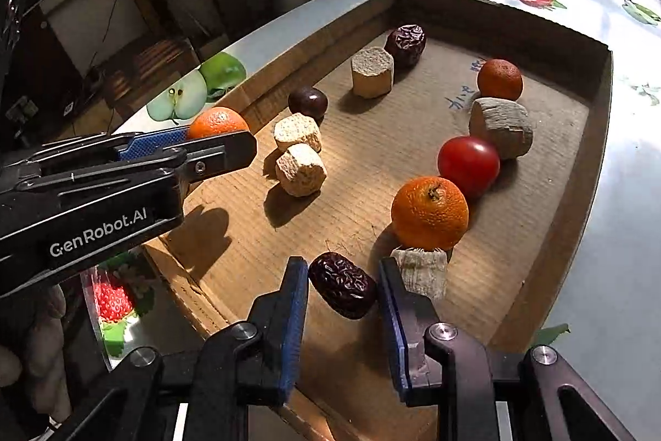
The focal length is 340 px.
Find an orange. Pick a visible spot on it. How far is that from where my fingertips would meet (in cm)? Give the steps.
Where the fingertips would meet: pixel (340, 271), depth ~ 12.9 cm
Orange: pixel (430, 210), depth ~ 13.2 cm
Ahead = object depth - fingertip depth = 13.2 - 12.9 = 0.3 cm
Right of the fingertips ~ 3.6 cm
Down from the fingertips ~ -2.4 cm
Total distance = sqrt(ahead**2 + right**2 + down**2) = sqrt(0.3**2 + 3.6**2 + (-2.4)**2) = 4.3 cm
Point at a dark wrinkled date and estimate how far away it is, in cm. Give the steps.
Pixel: (344, 286)
Edges: (327, 303), (356, 265)
Apparent size = sqrt((356 - 327)**2 + (303 - 265)**2) = 48 px
Physical size ~ 1.6 cm
Depth = focal length * physical size / apparent size = 340 * 1.6 / 48 = 11.3 cm
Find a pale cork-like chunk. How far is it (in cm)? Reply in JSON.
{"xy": [372, 66], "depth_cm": 21.1}
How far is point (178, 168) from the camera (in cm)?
10.7
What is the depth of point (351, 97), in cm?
22.6
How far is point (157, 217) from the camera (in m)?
0.085
